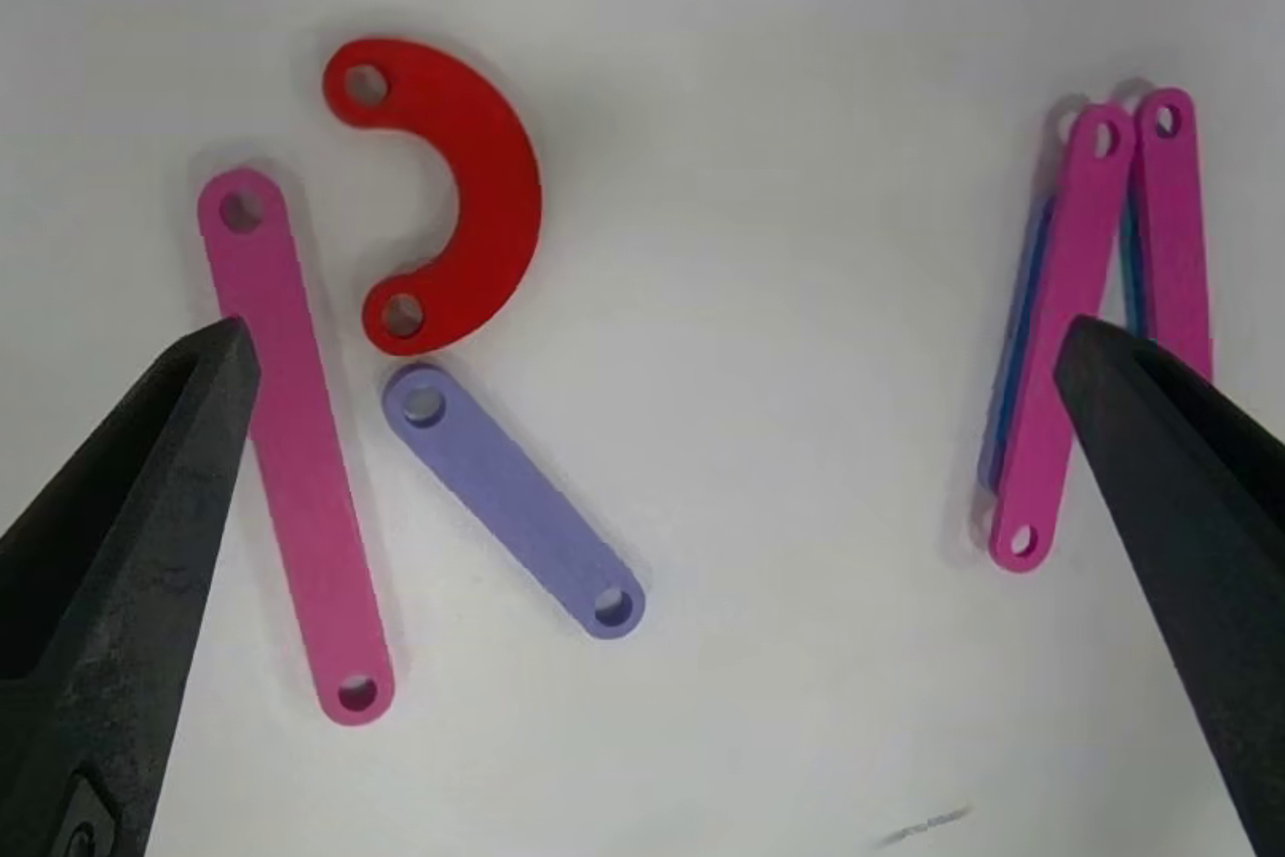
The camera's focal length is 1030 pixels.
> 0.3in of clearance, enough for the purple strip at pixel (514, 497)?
no
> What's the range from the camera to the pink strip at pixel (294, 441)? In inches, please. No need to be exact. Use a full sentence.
The pink strip at pixel (294, 441) sits 9in from the camera.
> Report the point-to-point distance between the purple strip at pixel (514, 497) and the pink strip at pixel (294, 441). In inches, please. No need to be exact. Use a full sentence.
The Euclidean distance from the purple strip at pixel (514, 497) to the pink strip at pixel (294, 441) measures 2in.
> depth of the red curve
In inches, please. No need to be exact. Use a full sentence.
Along the camera's viewing axis, the red curve is 9in out.
